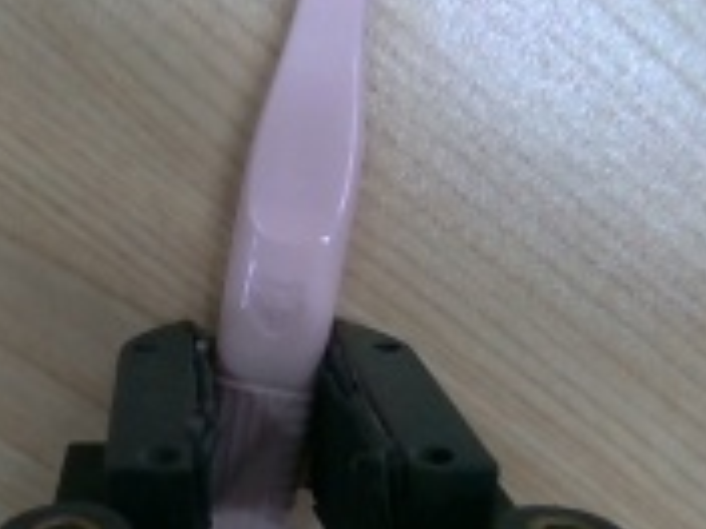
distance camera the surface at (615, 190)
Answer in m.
0.108 m
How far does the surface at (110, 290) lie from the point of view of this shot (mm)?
102 mm
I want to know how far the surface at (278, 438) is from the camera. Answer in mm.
90 mm
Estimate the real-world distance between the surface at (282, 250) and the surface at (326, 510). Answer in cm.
2.7 cm
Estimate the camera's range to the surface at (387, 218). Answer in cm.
10.5 cm
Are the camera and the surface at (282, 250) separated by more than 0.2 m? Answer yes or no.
No
